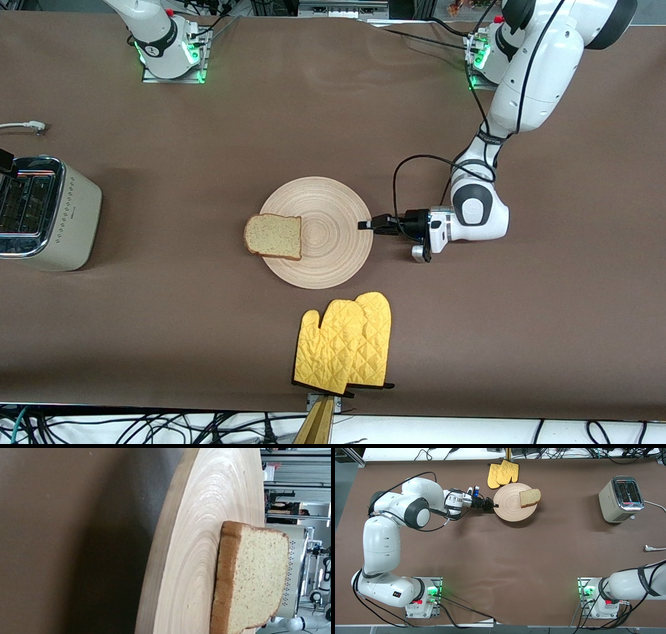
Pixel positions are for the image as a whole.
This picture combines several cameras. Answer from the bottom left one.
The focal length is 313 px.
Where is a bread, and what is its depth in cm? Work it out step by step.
Position in the image: (252, 582)
Edge pixels: (244, 629), (257, 527)
Size in pixels = √((257 - 244)² + (629 - 527)²) = 103 px
True size ≈ 9.2 cm
Depth = focal length · true size / size in pixels = 313 · 9.2 / 103 = 28.0 cm
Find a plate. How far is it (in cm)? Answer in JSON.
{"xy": [199, 545], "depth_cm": 21.7}
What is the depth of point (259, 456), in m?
0.275
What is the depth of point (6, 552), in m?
0.115
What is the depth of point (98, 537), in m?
0.176
